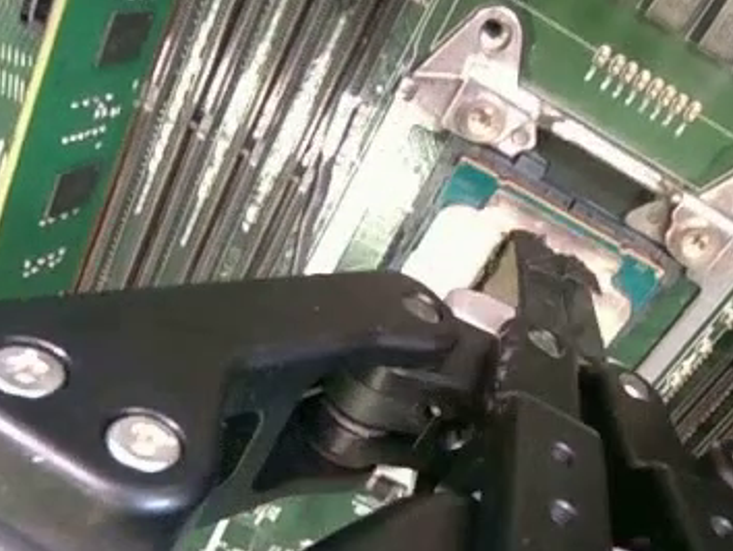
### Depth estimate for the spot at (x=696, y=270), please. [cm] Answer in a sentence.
It's roughly 14.9cm from the lens.

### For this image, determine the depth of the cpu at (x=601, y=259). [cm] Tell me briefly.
About 15.3cm from the camera.

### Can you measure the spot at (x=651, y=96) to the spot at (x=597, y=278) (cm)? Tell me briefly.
Best guess: 3.4cm.

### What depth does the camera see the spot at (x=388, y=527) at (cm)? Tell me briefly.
About 7.6cm from the camera.

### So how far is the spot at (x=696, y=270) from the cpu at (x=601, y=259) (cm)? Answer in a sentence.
I'd say 1.8cm.

